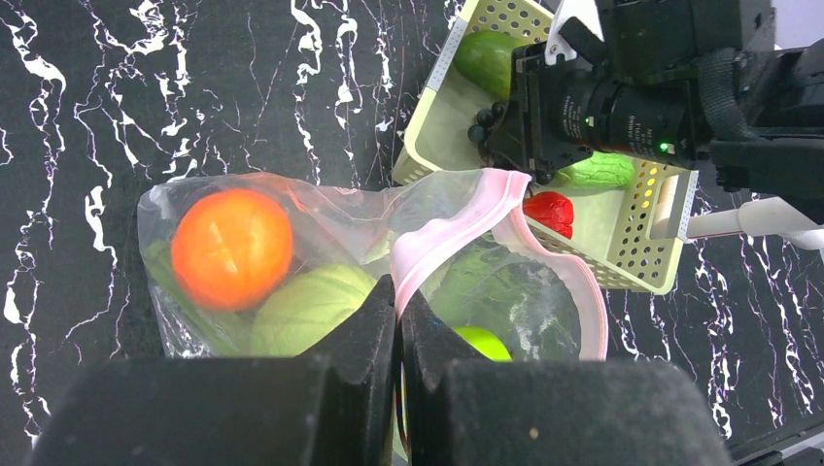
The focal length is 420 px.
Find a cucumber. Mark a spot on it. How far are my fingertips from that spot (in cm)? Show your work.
Where the fingertips would meet: at (397, 287), depth ≈ 14.9 cm
Cucumber: at (482, 60), depth ≈ 42.2 cm
Forward = object depth - fingertip depth = 42.2 - 14.9 = 27.3 cm
Right of the fingertips ≈ 8.1 cm
Down from the fingertips ≈ -19.6 cm
Distance = sqrt(forward^2 + right^2 + down^2) = sqrt(27.3^2 + 8.1^2 + (-19.6)^2) = 34.6 cm
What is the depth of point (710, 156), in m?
0.216
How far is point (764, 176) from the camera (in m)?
0.201
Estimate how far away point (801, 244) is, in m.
0.376
